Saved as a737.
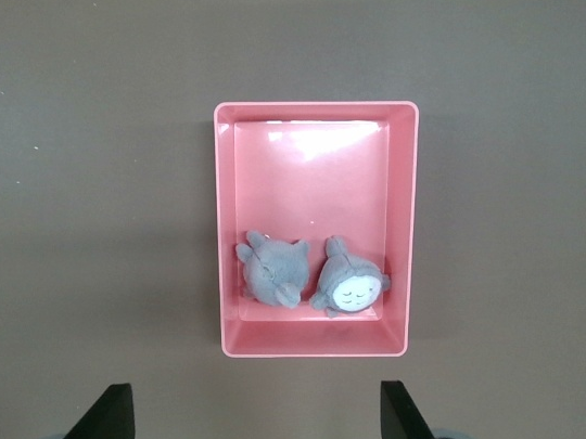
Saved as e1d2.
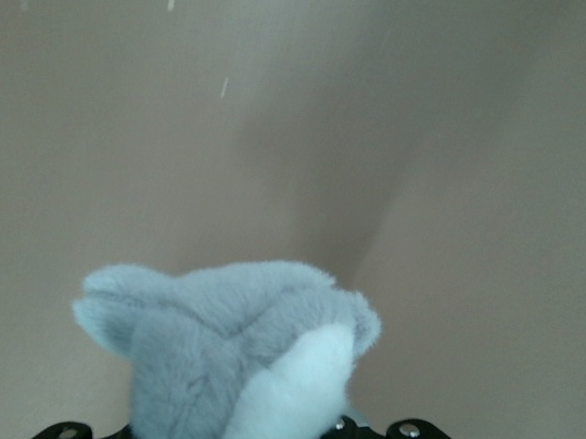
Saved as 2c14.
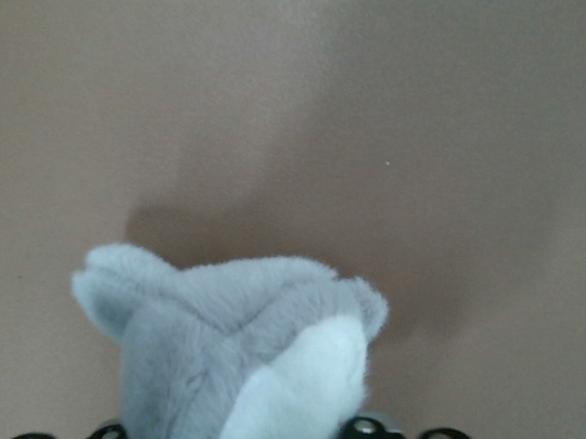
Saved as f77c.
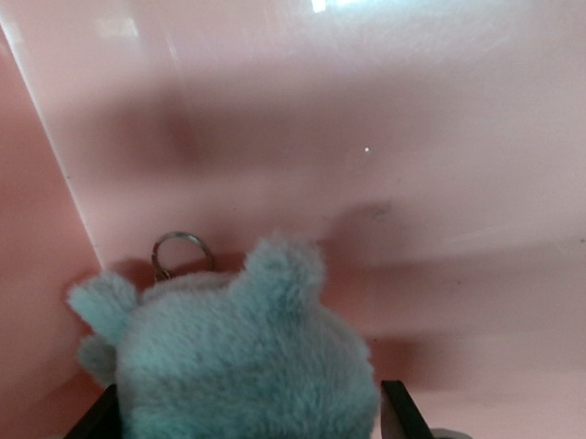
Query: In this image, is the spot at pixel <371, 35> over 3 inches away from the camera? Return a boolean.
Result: True
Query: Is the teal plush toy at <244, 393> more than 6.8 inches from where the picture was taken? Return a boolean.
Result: False
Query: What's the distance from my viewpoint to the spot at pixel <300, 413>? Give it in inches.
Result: Approx. 4.3 inches
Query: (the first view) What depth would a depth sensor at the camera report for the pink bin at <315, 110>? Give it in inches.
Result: Approx. 20.9 inches
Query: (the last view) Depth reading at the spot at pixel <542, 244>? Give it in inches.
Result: Approx. 5.6 inches
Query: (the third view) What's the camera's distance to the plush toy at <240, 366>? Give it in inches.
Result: Approx. 4.8 inches
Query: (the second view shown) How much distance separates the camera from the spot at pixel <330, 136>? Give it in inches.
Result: Approx. 10.4 inches
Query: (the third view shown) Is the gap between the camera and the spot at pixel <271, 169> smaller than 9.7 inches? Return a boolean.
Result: True
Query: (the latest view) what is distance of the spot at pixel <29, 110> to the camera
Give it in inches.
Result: Approx. 5.7 inches
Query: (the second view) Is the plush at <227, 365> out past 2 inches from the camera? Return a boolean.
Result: True
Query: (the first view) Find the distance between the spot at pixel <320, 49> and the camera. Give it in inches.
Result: Approx. 22.9 inches
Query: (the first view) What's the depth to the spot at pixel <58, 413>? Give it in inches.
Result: Approx. 25.8 inches
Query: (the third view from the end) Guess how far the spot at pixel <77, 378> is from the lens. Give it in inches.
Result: Approx. 11.0 inches
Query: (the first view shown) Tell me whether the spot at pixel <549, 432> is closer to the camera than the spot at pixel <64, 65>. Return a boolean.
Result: False
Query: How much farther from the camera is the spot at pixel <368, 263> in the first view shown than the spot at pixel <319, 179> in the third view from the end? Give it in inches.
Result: 12.0 inches
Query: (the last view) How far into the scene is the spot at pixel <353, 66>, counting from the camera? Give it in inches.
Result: Approx. 5.1 inches
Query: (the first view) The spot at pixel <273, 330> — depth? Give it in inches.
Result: Approx. 23.9 inches
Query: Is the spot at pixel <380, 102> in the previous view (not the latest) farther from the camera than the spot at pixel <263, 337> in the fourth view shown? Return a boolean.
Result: True
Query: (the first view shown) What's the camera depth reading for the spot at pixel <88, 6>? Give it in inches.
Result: Approx. 22.5 inches
